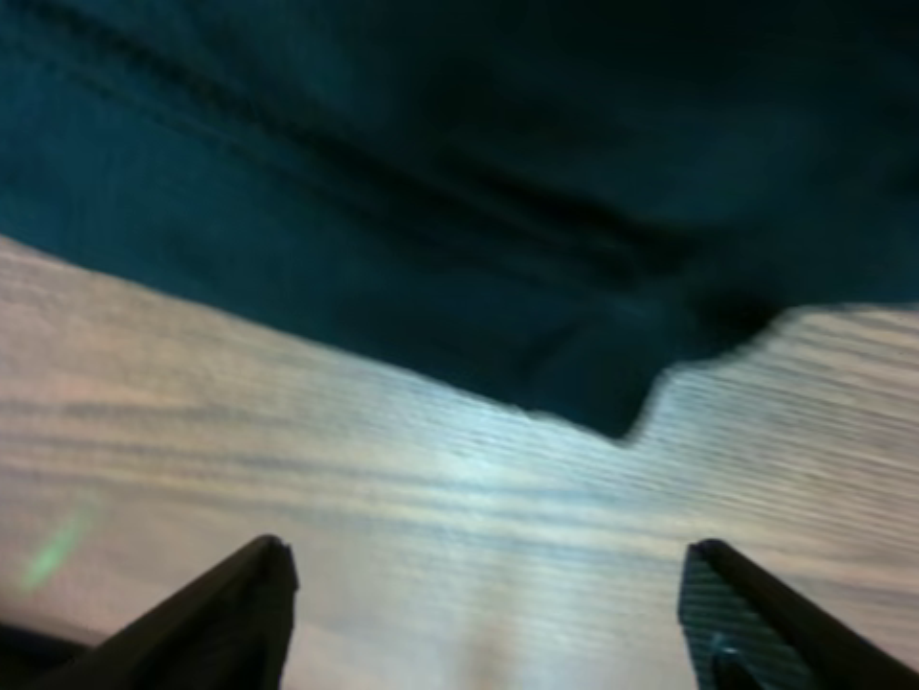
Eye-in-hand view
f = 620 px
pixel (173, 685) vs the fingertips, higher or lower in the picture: lower
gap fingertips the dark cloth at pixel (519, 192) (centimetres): 7
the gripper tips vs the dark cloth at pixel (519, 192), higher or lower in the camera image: lower
